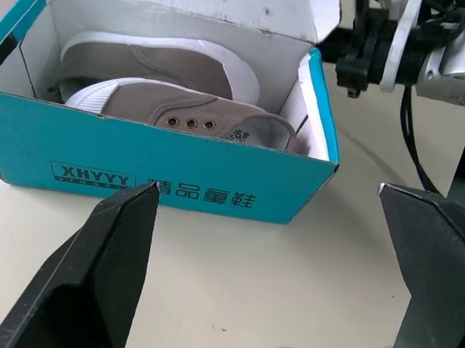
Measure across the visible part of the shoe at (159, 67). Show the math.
Real span: about 13.7 cm
Edges: (60, 65), (252, 70)
Apparent span = sqrt((252 - 60)^2 + (70 - 65)^2) = 192 px
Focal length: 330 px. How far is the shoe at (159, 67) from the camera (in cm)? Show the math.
Distance from the camera = focal length * real span / apparent span = 330 * 13.7 / 192 = 23.5 cm
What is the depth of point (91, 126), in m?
0.17
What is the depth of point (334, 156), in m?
0.20
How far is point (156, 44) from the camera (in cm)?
23.3
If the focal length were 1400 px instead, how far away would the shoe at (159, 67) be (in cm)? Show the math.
Distance from the camera = focal length * real span / apparent span = 1400 * 13.7 / 192 = 99.9 cm
